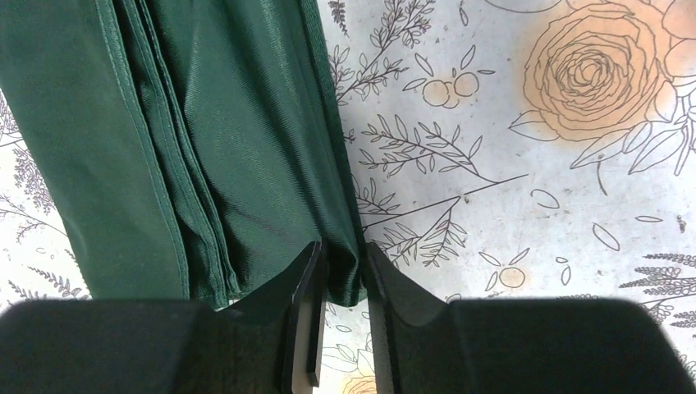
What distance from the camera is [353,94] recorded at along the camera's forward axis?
0.135m

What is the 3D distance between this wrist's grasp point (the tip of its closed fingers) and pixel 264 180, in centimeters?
4.3

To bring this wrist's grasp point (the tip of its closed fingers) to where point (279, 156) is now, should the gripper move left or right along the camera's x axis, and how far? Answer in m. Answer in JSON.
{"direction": "left", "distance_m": 0.026}

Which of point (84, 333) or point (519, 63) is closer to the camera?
point (84, 333)

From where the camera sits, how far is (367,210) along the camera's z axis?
14.8 cm

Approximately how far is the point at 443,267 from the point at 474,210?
28mm

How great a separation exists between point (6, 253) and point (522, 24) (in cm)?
32.1

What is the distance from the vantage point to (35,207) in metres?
0.209

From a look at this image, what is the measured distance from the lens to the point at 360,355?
0.565 ft

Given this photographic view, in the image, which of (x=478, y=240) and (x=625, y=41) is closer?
(x=625, y=41)

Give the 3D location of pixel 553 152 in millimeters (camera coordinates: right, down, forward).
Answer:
(70, -17, 121)

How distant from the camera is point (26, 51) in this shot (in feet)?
0.515

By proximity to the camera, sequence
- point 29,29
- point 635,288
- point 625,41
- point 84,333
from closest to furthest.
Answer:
point 84,333 < point 625,41 < point 635,288 < point 29,29

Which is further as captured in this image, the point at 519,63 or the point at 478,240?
the point at 478,240

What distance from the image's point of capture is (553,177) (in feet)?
0.405

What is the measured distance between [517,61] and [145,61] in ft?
0.474

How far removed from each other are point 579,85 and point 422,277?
0.296 ft

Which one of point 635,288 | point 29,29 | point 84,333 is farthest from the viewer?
point 29,29

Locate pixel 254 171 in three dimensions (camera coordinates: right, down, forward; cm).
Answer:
(-4.1, -1.2, 15.0)

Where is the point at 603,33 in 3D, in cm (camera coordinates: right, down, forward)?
(7.8, -5.1, 10.7)

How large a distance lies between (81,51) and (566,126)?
0.199 meters

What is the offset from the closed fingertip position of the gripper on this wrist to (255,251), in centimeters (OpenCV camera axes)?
(-4.2, 0.5, 1.5)

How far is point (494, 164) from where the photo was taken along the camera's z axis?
0.128 m

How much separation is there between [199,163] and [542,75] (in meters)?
0.139

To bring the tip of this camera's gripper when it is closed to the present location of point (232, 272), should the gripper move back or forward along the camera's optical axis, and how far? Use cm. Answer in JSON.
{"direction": "forward", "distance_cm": 1.9}

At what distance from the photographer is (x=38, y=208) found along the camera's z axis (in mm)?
209

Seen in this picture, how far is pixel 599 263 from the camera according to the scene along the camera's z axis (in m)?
0.127
